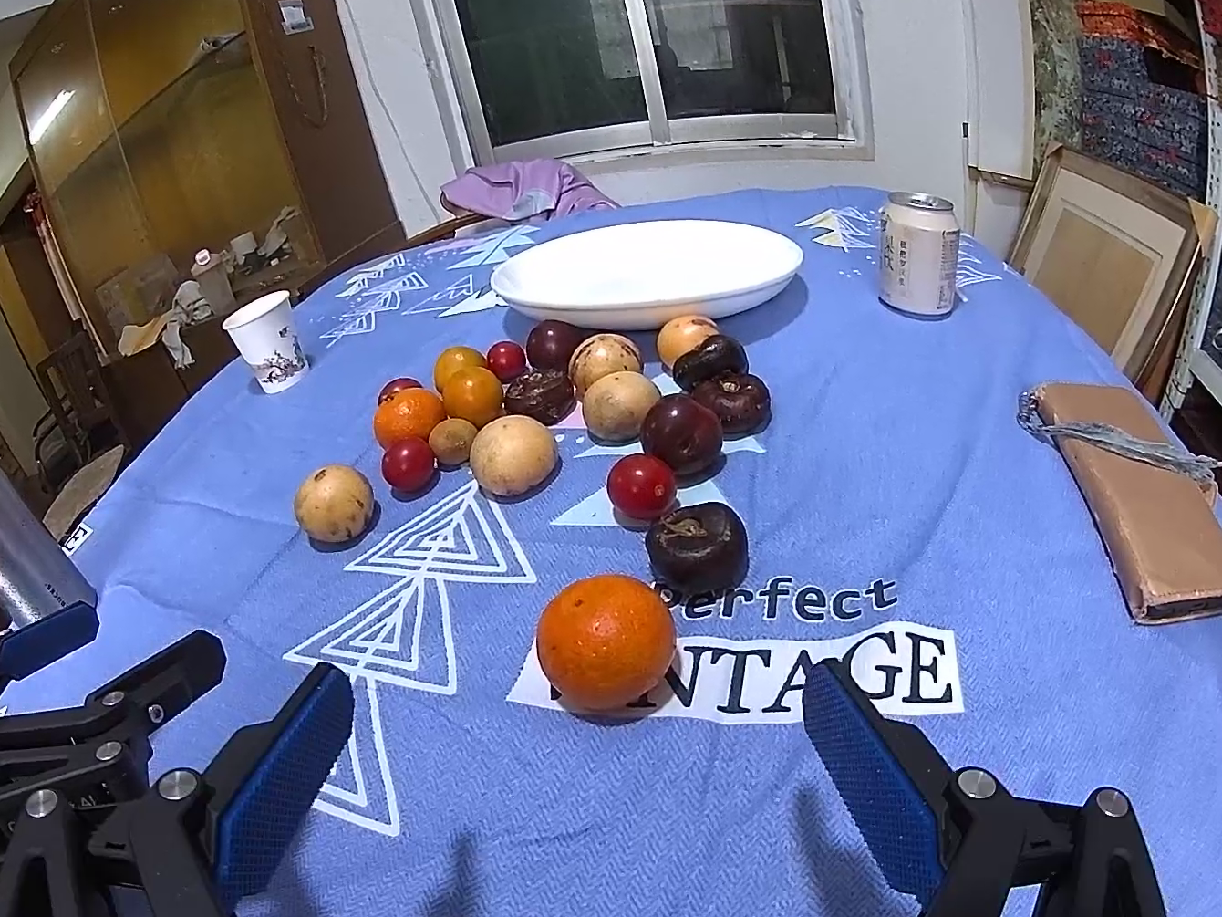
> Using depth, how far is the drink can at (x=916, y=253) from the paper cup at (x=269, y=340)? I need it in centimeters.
55.0 centimeters.
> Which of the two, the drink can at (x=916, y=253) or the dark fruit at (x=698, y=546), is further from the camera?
The drink can.
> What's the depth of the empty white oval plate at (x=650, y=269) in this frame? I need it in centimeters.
48.3 centimeters.
